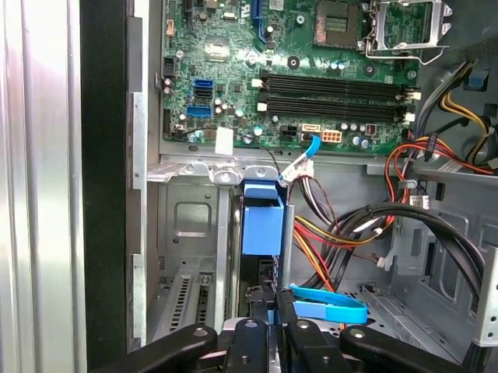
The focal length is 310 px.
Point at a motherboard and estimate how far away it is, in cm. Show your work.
Location: (275, 71)
Edges: (162, 70), (416, 78)
Size in the image = √((416 − 162)² + (78 − 70)²) = 254 px
Actual size ≈ 24.4 cm
Depth = focal length × actual size ÷ size in the image = 310 × 24.4 ÷ 254 = 29.8 cm
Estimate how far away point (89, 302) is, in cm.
14.3
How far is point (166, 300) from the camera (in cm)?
26.0
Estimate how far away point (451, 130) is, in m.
0.32
